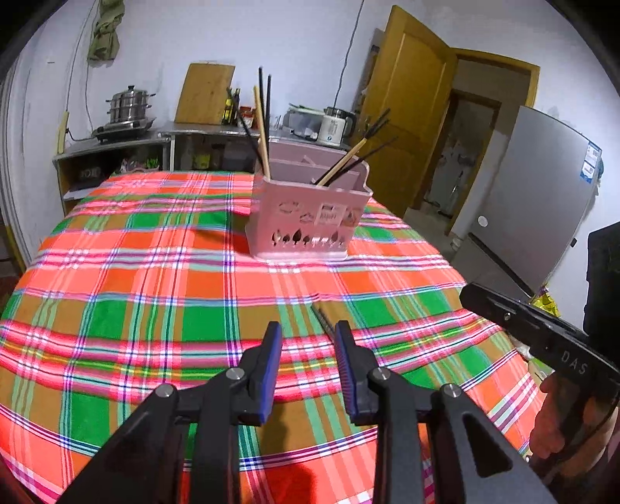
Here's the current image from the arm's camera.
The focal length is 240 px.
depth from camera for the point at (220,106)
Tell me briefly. It's 47.8 inches away.
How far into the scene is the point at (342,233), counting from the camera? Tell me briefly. That's 12.9 inches.
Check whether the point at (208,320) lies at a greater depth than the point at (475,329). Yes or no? no
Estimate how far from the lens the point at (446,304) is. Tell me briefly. It's 12.7 inches away.
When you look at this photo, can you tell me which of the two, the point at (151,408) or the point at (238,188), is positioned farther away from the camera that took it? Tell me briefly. The point at (238,188) is the more distant one.
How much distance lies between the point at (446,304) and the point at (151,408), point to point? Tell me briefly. Best guess: 14.9 inches.
